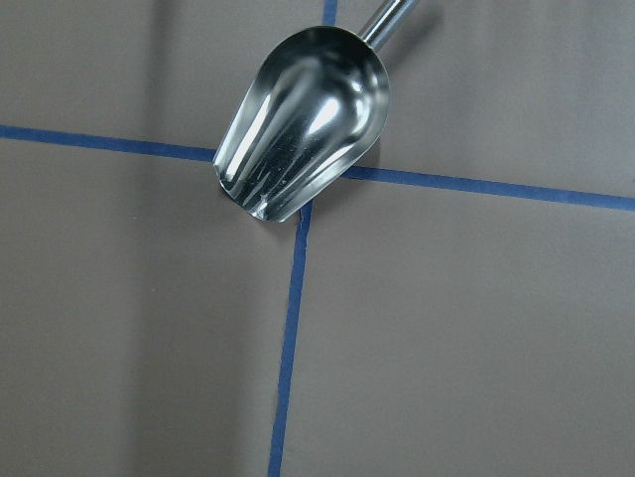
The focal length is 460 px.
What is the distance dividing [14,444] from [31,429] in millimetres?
19

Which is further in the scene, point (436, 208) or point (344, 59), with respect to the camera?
point (436, 208)

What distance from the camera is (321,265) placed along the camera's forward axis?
36.1 centimetres

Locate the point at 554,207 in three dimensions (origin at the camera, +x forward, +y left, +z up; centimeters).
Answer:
(35.9, -18.4, 2.3)

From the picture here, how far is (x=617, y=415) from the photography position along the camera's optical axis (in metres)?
0.360

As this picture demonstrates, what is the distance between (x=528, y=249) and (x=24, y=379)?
41.1cm

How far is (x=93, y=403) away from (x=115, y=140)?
20.9cm

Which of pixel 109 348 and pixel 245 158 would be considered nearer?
pixel 245 158

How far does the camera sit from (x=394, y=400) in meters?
0.362

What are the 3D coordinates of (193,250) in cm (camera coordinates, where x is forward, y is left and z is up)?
(36.2, 9.8, -1.1)

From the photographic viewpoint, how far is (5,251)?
362 mm

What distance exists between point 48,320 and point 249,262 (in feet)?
0.545

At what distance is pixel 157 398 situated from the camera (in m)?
0.363

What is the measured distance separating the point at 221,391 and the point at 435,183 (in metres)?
0.234

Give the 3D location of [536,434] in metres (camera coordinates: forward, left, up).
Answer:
(0.361, -0.171, -0.156)

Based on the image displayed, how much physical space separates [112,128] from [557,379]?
1.315ft

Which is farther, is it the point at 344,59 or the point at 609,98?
the point at 609,98

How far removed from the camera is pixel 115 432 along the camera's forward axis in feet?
1.192

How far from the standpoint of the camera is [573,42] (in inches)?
14.05

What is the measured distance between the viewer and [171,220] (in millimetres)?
361

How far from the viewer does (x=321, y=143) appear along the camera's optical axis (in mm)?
337
